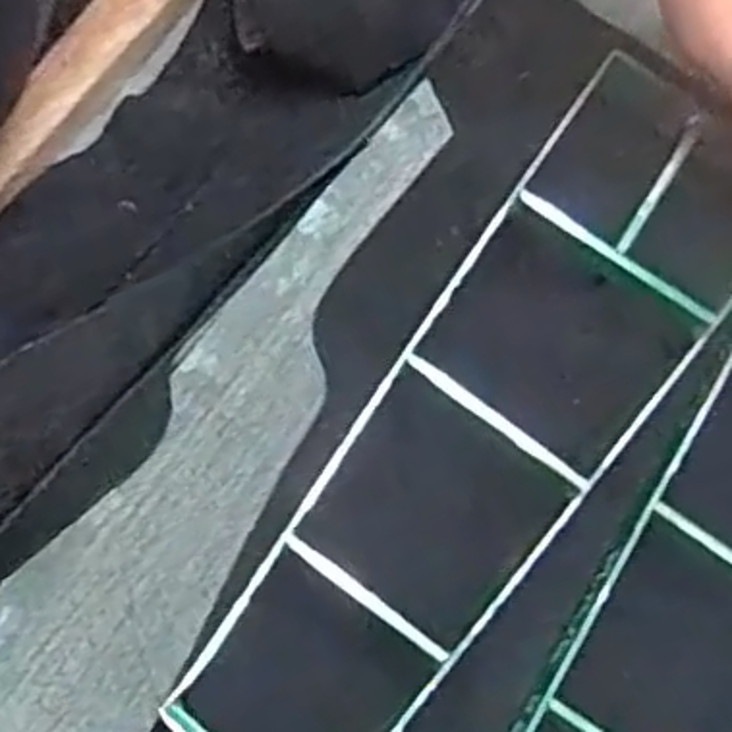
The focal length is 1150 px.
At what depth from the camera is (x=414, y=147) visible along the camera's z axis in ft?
1.768

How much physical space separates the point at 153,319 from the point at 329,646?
159 mm

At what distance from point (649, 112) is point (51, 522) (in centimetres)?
31.6

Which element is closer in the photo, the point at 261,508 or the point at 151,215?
the point at 261,508

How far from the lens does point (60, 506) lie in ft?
1.497

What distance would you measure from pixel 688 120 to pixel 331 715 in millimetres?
301

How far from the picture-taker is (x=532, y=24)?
575 mm

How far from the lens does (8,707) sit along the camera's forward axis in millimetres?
425

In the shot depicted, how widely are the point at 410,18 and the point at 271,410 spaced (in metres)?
0.206

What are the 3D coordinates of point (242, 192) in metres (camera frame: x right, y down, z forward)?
(-0.057, -0.077, 0.526)

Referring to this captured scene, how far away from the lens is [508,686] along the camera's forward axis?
1.472 ft

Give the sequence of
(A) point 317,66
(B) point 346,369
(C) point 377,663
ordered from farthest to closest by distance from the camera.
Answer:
(A) point 317,66 → (B) point 346,369 → (C) point 377,663

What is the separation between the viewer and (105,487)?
1.518 ft

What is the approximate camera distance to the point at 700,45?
1.601ft

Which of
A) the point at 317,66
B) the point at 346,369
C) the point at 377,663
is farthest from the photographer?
the point at 317,66

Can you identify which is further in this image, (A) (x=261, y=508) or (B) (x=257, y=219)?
(B) (x=257, y=219)

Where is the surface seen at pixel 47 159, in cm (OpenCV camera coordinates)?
(-14.5, -9.3, 52.5)

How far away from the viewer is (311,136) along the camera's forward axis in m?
0.535

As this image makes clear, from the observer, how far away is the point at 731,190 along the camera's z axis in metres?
0.568

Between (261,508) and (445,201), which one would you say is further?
(445,201)

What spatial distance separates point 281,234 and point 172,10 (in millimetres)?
132

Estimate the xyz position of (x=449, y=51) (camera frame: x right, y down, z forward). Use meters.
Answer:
(0.038, -0.146, 0.564)

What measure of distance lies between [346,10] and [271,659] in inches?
12.08
